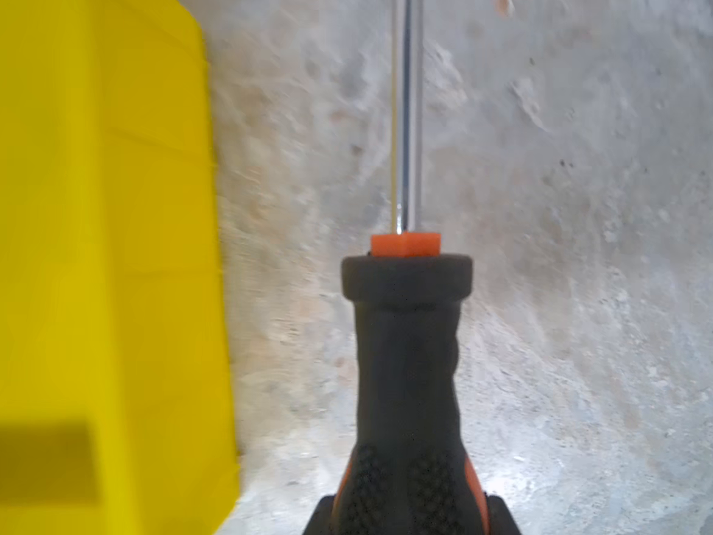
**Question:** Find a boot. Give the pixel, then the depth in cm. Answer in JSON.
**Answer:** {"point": null, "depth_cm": null}

**Question:** Does point x=665, y=248 lie farther from the camera than the bin near x=28, y=208? Answer in JSON.
**Answer:** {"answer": false}

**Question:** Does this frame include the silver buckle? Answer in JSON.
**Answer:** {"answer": false}

**Question:** Tell me the distance from the camera to point x=43, y=108. (in cm) Answer in JSON.
**Answer:** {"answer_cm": 22.7}

**Question:** How far back from the lens is point x=446, y=492? (in cm) Answer in JSON.
**Answer:** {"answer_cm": 6.9}

